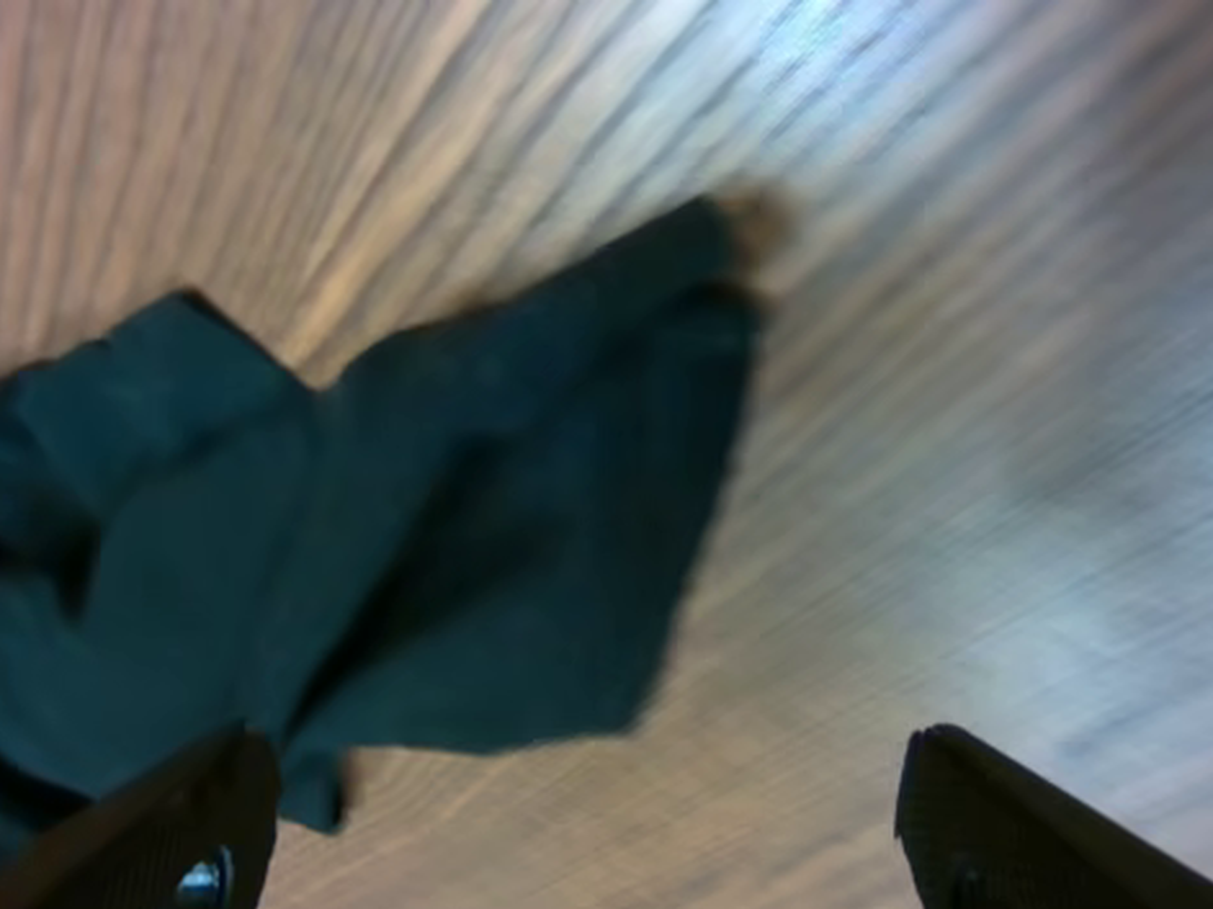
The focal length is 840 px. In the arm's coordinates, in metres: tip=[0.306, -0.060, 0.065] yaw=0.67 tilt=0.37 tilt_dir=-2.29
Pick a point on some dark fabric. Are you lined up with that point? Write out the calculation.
Dark fabric: pixel (127, 549)
Spot straight below the gripper: (728, 477)
Offset right in the picture ≈ -0.149 m
Offset up in the picture ≈ -0.045 m
Picture right, in the arm's axes = (cos(yaw), sin(yaw)) = (cos(0.67), sin(0.67)) = (0.784, 0.621)
Picture up, in the arm's axes = (-sin(yaw), cos(yaw)) = (-0.621, 0.784)
Move = offset right * picture right + offset up * picture up = -0.149 * (0.784, 0.621) + (-0.045) * (-0.621, 0.784) = (-0.089, -0.128) m
Goal = tip + move = (0.306, -0.060) + (-0.089, -0.128) = (0.217, -0.188) m
Distance to move = sqrt((-0.089)^2 + (-0.128)^2) = 0.156 m
Lined up (within 0.02 m)? 0.156 >= 0.02, so no
